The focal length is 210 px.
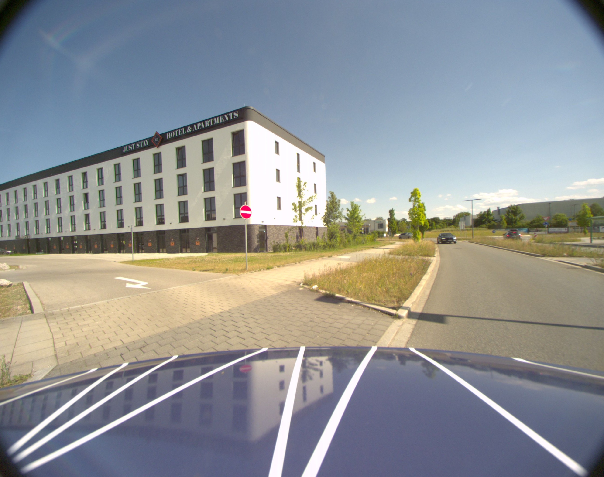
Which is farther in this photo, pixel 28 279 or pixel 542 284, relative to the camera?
pixel 28 279

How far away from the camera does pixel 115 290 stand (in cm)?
715

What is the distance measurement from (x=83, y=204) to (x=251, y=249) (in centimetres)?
3169

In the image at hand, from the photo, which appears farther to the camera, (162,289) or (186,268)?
(186,268)

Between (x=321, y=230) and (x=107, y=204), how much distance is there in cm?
3093

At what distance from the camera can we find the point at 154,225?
87.2 ft

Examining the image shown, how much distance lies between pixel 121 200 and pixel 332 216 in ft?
97.1

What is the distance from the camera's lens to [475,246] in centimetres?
2594

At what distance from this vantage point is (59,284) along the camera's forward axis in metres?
9.30

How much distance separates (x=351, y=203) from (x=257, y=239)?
53.4 ft

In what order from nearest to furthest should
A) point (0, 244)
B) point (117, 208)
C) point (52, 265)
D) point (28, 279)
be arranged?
point (28, 279) → point (52, 265) → point (117, 208) → point (0, 244)

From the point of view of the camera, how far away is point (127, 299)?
5.62m

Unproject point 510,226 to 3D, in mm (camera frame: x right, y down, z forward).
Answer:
(67521, -4841, 68991)

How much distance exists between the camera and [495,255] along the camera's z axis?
48.8 feet

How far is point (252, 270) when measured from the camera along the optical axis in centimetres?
985

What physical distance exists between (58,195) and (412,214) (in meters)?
54.1

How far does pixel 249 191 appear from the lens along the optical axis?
21043 millimetres

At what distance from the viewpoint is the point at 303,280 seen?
776 cm

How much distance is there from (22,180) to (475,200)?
83.6 m

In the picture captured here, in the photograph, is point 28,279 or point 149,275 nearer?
point 149,275

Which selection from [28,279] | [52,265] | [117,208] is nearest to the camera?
[28,279]

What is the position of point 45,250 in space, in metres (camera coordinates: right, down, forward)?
(-46.22, 1.64, 37.98)

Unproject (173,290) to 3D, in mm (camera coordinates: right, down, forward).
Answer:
(-3973, 1522, 6479)
